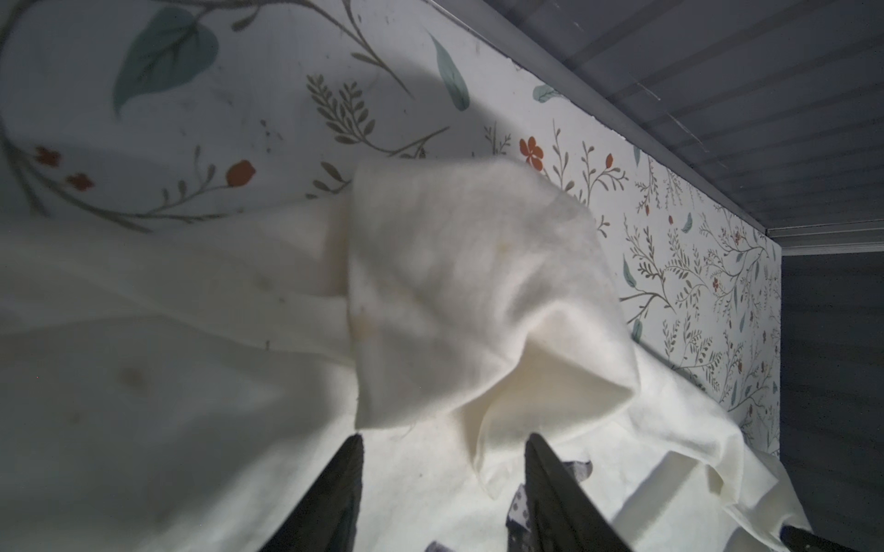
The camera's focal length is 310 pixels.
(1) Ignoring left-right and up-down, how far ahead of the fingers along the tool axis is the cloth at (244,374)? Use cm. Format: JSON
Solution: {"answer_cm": 1.1}
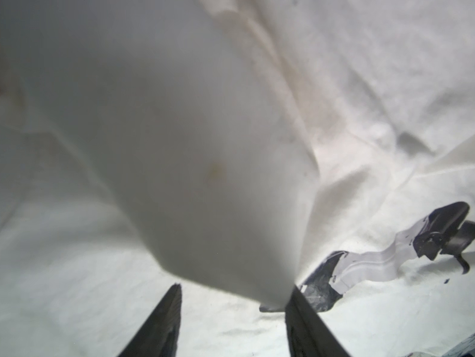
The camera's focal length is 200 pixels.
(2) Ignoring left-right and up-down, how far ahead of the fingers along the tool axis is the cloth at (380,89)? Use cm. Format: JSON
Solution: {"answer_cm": 5.3}
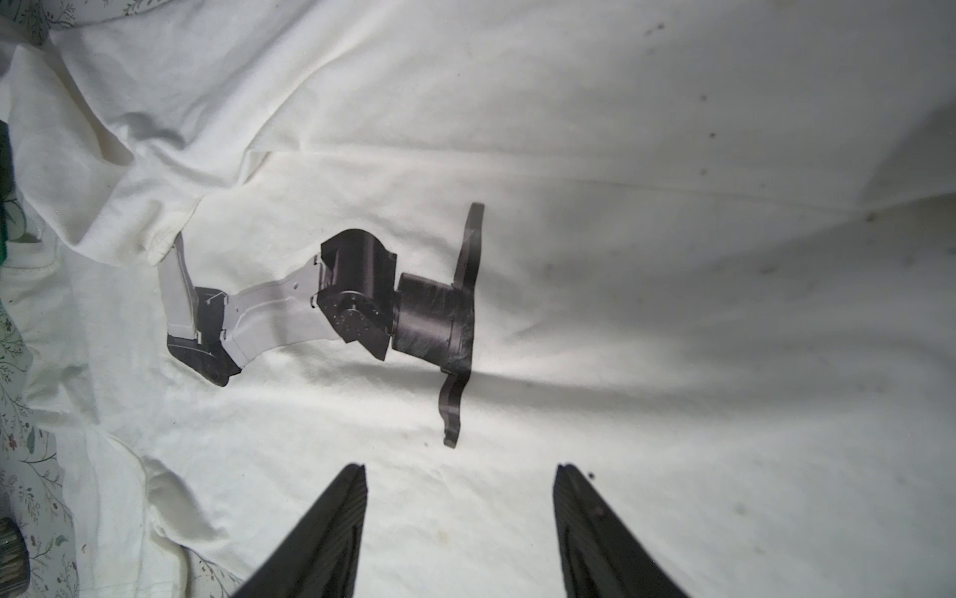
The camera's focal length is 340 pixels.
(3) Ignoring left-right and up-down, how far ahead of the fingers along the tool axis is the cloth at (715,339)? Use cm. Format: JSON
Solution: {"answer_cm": 4.0}
